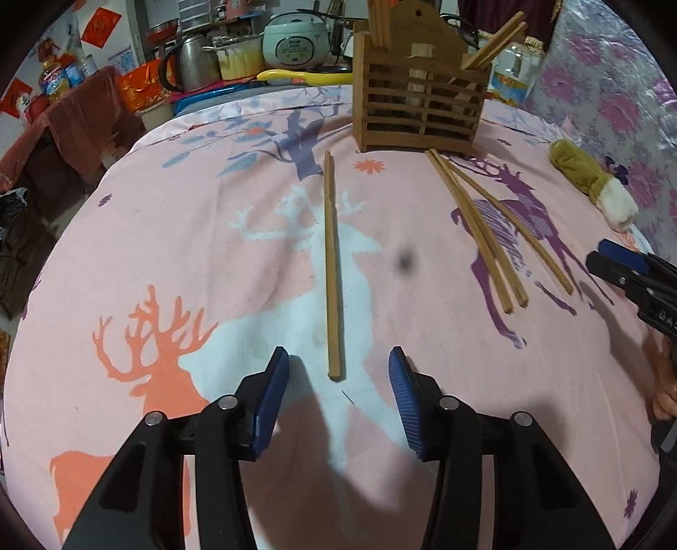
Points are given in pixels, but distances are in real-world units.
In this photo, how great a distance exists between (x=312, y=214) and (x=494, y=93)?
0.748 meters

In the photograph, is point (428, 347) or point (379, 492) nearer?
point (379, 492)

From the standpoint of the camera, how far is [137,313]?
0.135m

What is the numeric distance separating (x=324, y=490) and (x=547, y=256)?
0.239 meters

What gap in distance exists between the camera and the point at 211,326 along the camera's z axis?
134 millimetres

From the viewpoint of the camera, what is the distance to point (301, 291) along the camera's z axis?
0.149 m

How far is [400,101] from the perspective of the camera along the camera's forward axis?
0.704 ft

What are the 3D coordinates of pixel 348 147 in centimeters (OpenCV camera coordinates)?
(0.9, -15.4, 25.6)

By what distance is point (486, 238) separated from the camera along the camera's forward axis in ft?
0.596

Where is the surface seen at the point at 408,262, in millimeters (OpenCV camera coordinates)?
(44, -17, 165)

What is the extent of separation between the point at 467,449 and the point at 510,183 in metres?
0.297

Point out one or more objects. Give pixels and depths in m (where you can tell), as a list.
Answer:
- kettle (192, 63)
- rice cooker (294, 42)
- slatted wooden chopstick holder (416, 110): 0.220 m

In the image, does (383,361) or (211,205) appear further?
(211,205)

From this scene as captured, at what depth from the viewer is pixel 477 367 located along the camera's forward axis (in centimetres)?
12.5

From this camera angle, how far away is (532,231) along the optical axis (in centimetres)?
19.3

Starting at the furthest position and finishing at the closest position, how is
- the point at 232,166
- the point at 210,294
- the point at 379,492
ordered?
the point at 232,166 → the point at 210,294 → the point at 379,492

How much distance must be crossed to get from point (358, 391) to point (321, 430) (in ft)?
0.085

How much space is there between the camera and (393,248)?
0.172 m
